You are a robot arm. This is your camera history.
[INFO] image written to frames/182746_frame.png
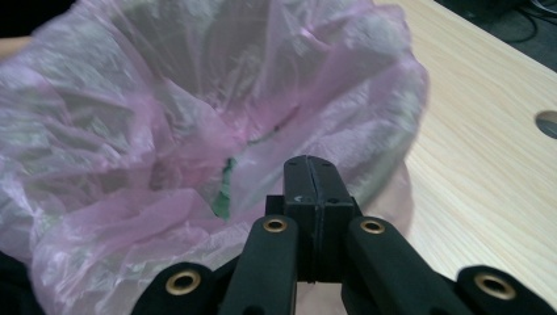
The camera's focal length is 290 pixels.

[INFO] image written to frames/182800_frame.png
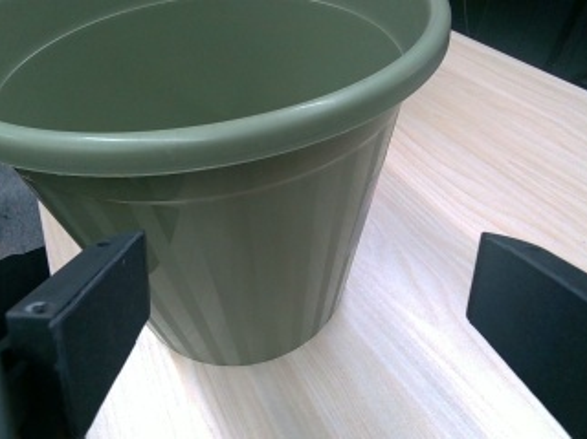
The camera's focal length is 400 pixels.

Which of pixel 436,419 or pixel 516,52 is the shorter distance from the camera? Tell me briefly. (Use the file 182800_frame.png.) Going with pixel 436,419.
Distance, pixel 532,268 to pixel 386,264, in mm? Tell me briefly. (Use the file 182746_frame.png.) Roughly 326 mm in a straight line.
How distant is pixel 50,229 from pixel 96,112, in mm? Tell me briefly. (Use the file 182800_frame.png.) Close to 155 mm.
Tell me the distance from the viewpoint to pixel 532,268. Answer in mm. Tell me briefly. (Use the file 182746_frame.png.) About 276 mm.
